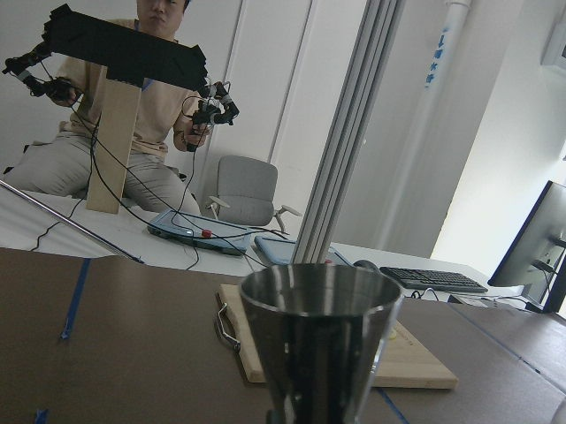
Prompt: how far the surface at x=201, y=334 from the surface at x=230, y=162
(a) 6.7 ft
(b) 13.8 ft
(c) 9.6 ft
Response: a

Prompt: Which is further off, the surface at x=197, y=224 or the surface at x=259, y=162?
(a) the surface at x=259, y=162
(b) the surface at x=197, y=224
Response: a

Prompt: In terms of distance to the camera, which is greater: the surface at x=458, y=79 or the surface at x=201, y=334?
(a) the surface at x=201, y=334
(b) the surface at x=458, y=79
Response: b

Prompt: Report the depth value at the surface at x=302, y=34.
(a) 2.3 ft
(b) 1.2 ft
(c) 8.7 ft
(d) 4.5 ft
Response: c

Prompt: Going by depth from the camera, is the surface at x=83, y=161 the nearer one relative to the surface at x=230, y=162?
(a) No
(b) Yes
Response: b

Prompt: Could you work out the distance between the surface at x=458, y=79 and the surface at x=197, y=224?
(a) 6.9 ft
(b) 4.0 ft
Response: a

